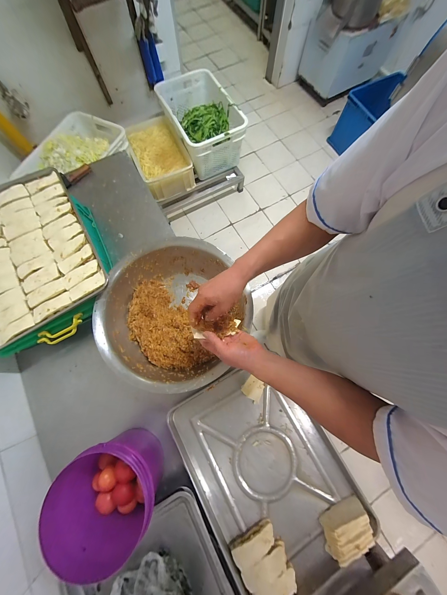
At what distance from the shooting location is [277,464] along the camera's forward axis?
602 mm

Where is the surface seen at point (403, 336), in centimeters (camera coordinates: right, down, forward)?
(21.1, 4.6, 22.8)

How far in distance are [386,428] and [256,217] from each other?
5.325 ft

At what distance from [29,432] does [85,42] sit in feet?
6.633

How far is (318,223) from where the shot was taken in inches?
14.32

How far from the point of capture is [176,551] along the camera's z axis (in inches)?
20.32

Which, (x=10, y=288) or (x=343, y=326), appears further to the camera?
(x=10, y=288)

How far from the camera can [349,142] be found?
1513 mm

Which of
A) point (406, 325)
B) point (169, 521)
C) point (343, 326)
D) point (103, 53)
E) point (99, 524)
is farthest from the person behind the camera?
point (103, 53)

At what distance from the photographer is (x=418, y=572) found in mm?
497

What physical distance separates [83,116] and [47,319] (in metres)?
1.590

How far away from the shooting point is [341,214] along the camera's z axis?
32.4 cm

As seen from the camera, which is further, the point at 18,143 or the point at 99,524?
the point at 18,143

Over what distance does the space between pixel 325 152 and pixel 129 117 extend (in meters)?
1.727

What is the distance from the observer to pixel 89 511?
493 mm

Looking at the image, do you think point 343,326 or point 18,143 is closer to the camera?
point 343,326

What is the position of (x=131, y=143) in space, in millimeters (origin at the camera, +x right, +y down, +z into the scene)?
(-706, -1191, 1498)

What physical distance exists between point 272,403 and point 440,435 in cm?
46.6

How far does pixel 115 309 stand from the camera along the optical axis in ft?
2.067

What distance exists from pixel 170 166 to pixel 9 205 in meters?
1.060

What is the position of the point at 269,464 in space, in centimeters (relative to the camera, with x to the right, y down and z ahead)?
(14.1, 51.6, 60.2)

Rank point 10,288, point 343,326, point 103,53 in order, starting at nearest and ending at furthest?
point 343,326, point 10,288, point 103,53

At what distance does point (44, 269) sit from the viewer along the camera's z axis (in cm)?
60.9
